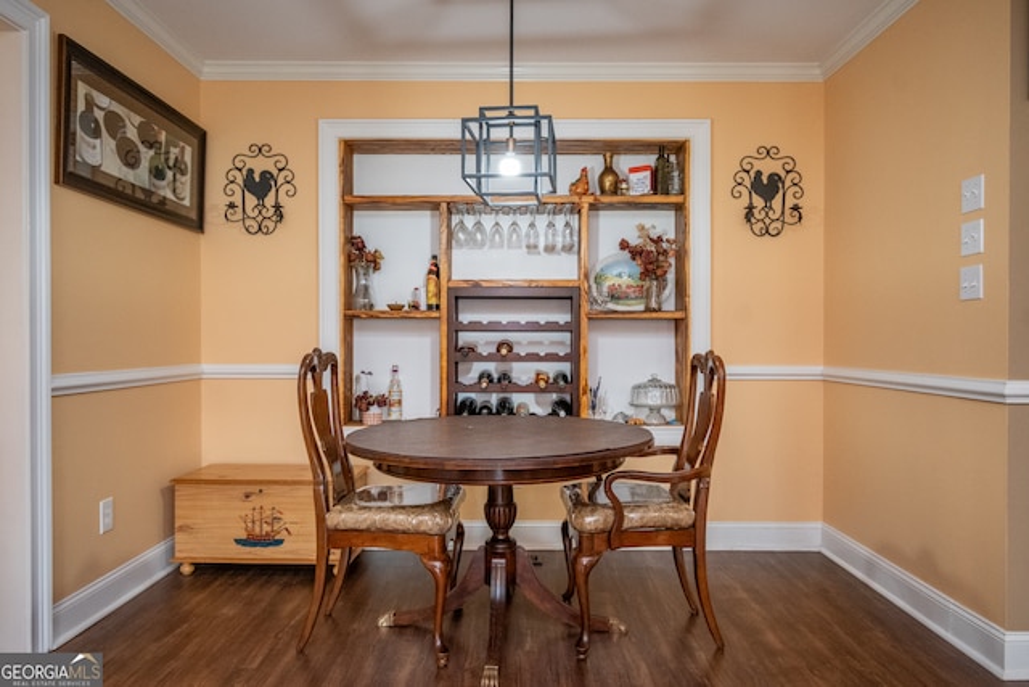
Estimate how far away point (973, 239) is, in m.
2.197
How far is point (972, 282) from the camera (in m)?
2.201
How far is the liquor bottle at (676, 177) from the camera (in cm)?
336.5
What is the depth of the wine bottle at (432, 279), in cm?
335.0
